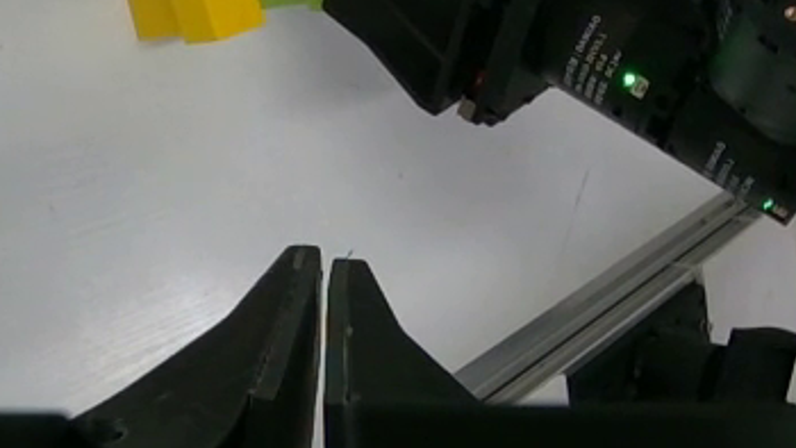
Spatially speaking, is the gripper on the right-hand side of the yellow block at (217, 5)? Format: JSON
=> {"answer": true}
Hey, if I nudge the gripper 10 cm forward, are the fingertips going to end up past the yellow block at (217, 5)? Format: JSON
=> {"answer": false}
